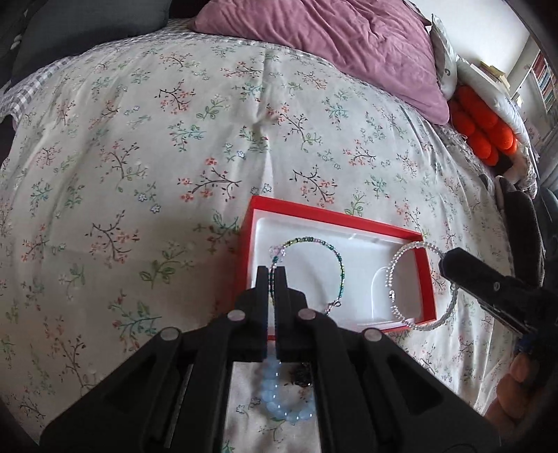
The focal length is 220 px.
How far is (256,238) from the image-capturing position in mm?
147

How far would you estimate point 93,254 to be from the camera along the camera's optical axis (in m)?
0.136

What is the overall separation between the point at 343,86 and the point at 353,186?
20.8cm

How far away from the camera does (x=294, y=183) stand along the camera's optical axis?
0.226 metres

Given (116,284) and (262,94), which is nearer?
(116,284)

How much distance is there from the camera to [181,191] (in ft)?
0.606

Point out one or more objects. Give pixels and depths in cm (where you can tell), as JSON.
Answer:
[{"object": "red box", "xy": [331, 218], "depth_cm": 16.3}, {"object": "floral bedspread", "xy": [140, 157], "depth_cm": 18.6}, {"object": "green beaded bracelet", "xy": [314, 261]}, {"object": "pale blue bead bracelet", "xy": [279, 401]}]

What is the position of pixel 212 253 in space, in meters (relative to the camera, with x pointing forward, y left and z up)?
(0.167, 0.046, -0.028)

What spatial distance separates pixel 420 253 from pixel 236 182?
200mm

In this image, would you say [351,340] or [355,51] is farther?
[355,51]

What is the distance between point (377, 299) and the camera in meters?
0.159

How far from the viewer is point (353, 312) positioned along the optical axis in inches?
5.75

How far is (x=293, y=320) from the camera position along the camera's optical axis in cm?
7.8

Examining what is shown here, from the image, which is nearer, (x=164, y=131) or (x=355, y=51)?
(x=164, y=131)

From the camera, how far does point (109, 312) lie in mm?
121

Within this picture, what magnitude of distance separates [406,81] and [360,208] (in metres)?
0.512

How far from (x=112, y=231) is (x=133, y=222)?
0.072 ft

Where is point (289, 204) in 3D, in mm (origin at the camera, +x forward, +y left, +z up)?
(151, -14, 11)
